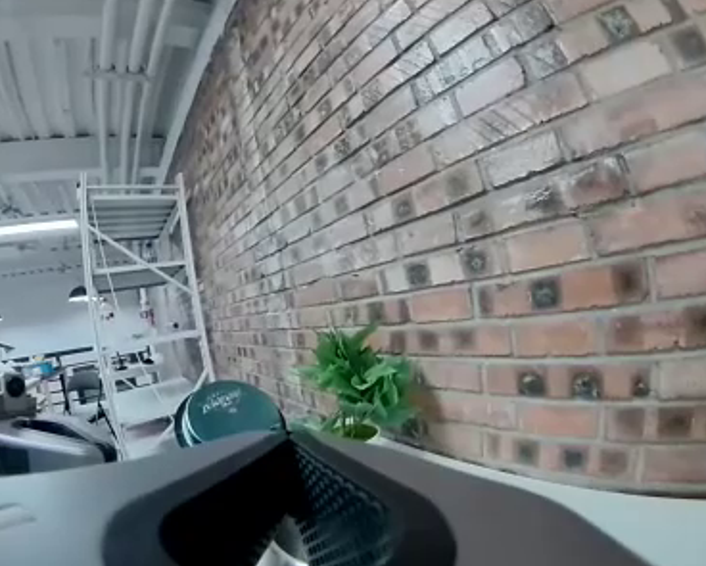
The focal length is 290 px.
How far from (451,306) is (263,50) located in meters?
0.96

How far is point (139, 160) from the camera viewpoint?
6.584 ft

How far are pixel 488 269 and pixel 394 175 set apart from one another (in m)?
0.24

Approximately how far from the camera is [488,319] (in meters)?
0.44

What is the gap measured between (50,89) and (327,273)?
2633 millimetres

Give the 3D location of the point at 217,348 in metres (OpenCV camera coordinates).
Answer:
(-0.730, 0.361, 1.446)

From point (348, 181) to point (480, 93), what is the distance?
0.31 meters

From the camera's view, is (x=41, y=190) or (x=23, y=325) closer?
(x=41, y=190)

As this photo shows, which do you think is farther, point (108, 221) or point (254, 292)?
point (108, 221)

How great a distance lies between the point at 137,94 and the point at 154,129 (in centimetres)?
88.8

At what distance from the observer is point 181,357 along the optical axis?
2148mm

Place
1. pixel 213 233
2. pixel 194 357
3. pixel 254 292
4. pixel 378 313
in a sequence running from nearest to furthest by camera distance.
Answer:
pixel 378 313, pixel 254 292, pixel 213 233, pixel 194 357

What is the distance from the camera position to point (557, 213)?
35.4cm

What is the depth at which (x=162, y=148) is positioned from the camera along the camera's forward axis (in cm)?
236.4

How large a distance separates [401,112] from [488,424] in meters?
0.56

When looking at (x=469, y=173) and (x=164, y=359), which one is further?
(x=164, y=359)

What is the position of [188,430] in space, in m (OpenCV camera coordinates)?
(-0.118, 0.112, 0.178)

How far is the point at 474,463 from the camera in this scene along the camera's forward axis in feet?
1.52

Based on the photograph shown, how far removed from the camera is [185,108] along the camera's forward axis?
58.85 inches

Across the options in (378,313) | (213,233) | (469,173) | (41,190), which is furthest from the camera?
(41,190)

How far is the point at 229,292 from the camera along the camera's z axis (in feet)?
3.97

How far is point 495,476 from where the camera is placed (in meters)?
0.42

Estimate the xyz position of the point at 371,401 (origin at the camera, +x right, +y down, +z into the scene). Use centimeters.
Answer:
(3.3, 18.8, 44.6)
